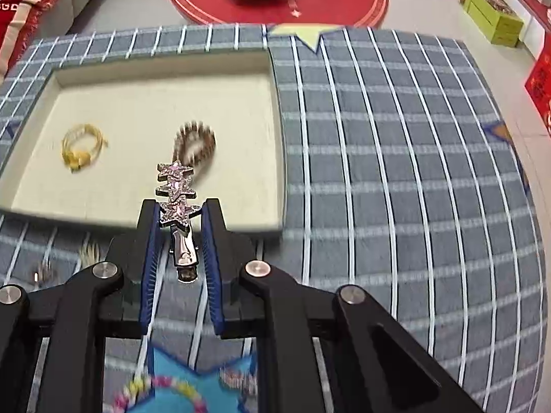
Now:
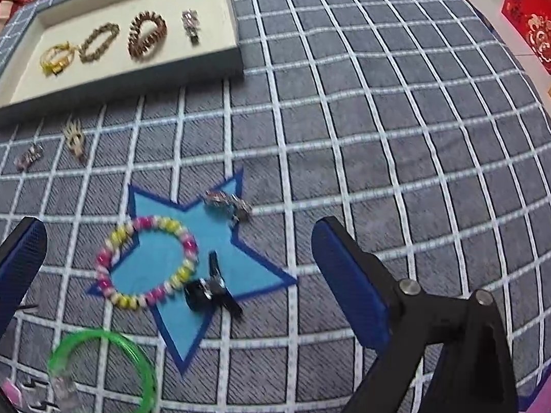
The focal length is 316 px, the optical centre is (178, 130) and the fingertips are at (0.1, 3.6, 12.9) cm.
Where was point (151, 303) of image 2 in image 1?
out of view
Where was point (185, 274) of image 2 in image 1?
out of view
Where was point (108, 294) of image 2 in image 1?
out of view
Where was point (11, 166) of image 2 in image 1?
[21, 272]
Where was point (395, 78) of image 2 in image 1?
[425, 262]
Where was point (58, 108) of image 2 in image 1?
[75, 225]
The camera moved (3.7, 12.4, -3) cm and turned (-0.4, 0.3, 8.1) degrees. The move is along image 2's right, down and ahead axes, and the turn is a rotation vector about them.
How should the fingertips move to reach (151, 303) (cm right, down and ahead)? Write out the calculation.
Same point in image 1: out of view, so can't triangulate
Depth ~ 17.8 cm
Right of the camera ~ -1.6 cm
Down from the camera ~ 10.9 cm
Offset = (right, down, depth) - fingertips = (-1.6, 10.9, 17.8) - (0.1, 3.6, 12.9) = (-1.7, 7.3, 4.9) cm
Between the fingers? no
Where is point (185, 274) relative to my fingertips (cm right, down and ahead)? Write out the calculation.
Same point in image 1: out of view, so can't triangulate
Depth ~ 18.1 cm
Right of the camera ~ 0.5 cm
Down from the camera ~ 8.9 cm
Offset = (right, down, depth) - fingertips = (0.5, 8.9, 18.1) - (0.1, 3.6, 12.9) = (0.4, 5.3, 5.2) cm
Between the fingers? no
